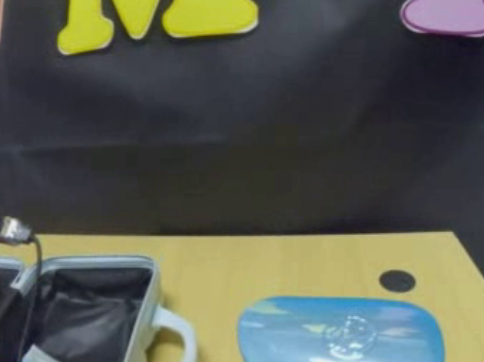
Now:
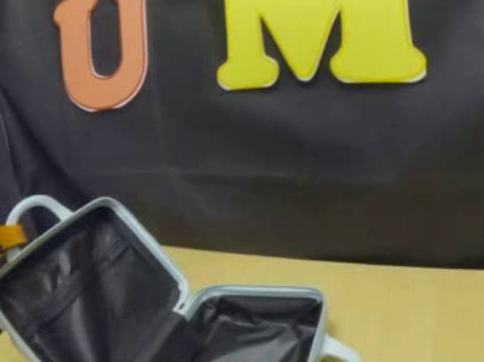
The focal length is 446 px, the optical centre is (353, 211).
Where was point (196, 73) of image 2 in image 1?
[41, 41]
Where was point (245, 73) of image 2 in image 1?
[82, 36]
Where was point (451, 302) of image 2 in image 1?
[299, 267]
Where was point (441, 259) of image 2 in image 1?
[288, 225]
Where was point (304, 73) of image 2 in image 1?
[137, 31]
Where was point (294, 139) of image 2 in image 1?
[128, 102]
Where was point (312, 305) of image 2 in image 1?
[145, 275]
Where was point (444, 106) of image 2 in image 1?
[277, 57]
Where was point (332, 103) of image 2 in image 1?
[165, 61]
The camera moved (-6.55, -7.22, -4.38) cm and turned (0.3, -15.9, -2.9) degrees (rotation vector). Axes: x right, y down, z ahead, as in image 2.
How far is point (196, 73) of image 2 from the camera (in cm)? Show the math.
Match in image 1: (41, 41)
Lens distortion: too large to triangulate
Depth ≈ 77.6 cm
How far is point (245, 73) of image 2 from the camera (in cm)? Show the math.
Match in image 1: (82, 36)
Lens distortion: too large to triangulate
Depth ≈ 74.6 cm
